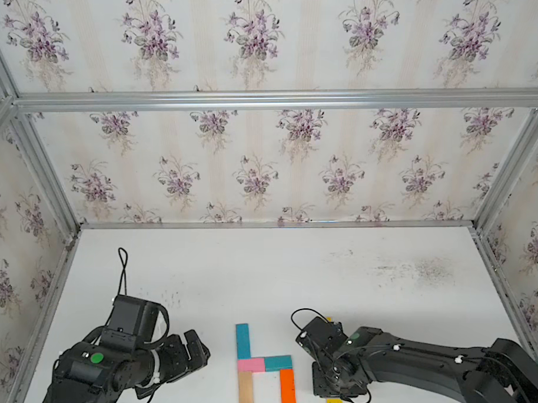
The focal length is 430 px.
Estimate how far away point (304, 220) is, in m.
1.27
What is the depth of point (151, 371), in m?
0.64
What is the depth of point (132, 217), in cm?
124.3
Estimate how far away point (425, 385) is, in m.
0.57
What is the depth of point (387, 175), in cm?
116.1
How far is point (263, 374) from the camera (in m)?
0.94
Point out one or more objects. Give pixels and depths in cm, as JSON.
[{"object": "pink block", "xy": [253, 365], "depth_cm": 94.2}, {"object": "long teal block", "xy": [243, 351], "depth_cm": 96.9}, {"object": "natural wood block", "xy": [245, 384], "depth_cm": 91.6}, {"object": "short teal block", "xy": [273, 363], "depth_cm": 94.2}]
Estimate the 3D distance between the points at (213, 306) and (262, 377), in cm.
22.1
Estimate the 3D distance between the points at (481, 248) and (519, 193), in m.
0.17
